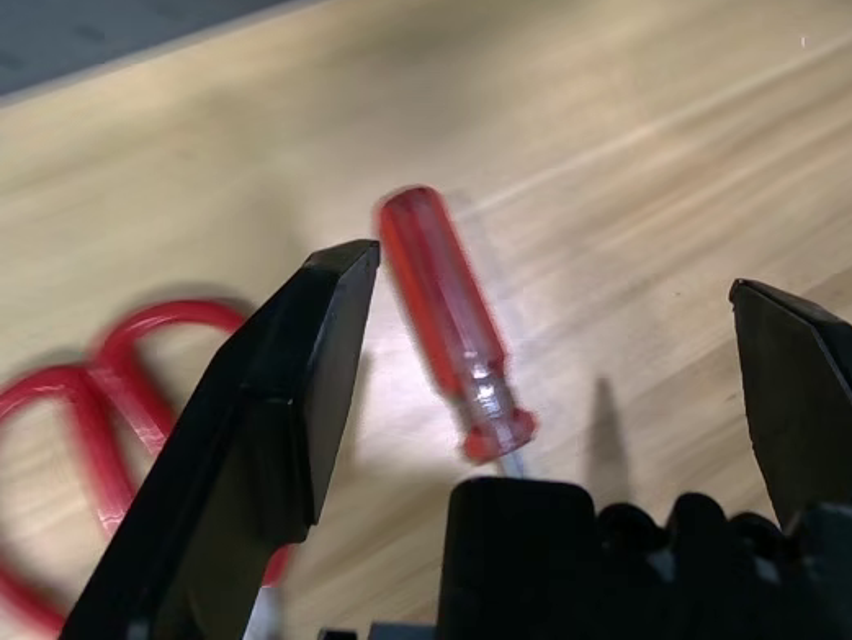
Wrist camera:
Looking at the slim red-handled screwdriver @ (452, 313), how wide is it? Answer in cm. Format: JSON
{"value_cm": 2.4}
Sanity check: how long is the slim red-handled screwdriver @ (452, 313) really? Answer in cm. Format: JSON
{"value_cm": 8.6}
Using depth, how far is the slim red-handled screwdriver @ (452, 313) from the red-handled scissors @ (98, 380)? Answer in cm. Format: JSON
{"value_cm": 10.3}
